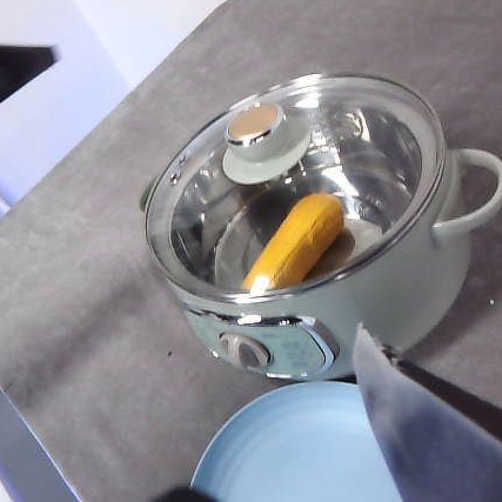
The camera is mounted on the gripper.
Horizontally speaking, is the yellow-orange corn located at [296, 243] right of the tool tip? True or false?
true
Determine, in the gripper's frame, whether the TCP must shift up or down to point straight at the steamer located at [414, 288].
For pointing at the steamer located at [414, 288], the required vertical shift in the gripper's own frame is down.
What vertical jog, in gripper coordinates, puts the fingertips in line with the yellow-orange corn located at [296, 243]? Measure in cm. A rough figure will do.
The TCP, moving up or down in the gripper frame to center on the yellow-orange corn located at [296, 243], needs to go 8 cm down.
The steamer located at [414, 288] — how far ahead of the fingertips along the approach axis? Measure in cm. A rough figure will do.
Only counting the approach direction, the steamer located at [414, 288] is forward of the fingertip plane by 22 cm.
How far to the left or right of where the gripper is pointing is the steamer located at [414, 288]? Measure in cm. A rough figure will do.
The TCP must translate sideways to align with the steamer located at [414, 288], by 17 cm to the right.
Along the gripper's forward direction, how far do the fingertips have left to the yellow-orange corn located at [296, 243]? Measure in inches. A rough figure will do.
Measured along the approach axis, the fingertips are short of the yellow-orange corn located at [296, 243] by 11 in.
